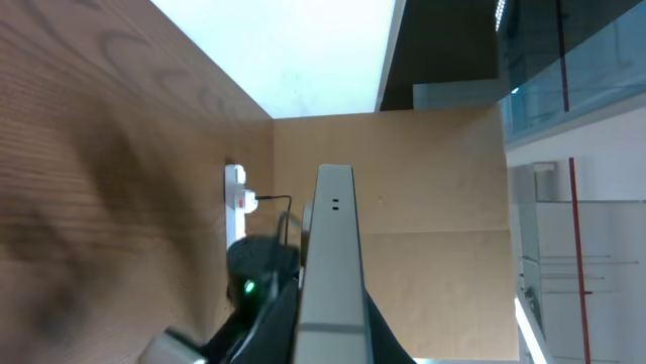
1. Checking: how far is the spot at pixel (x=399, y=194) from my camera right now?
1.081 metres
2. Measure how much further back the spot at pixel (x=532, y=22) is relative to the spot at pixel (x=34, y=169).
2.502 metres
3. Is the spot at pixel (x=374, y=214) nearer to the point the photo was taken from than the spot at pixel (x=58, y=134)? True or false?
False
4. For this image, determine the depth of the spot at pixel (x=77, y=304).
0.328 metres
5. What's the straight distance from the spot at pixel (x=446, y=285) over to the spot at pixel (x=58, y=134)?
1.041 metres
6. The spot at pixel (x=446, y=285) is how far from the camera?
1.040 metres
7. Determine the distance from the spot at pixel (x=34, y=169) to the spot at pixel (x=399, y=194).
0.939 metres
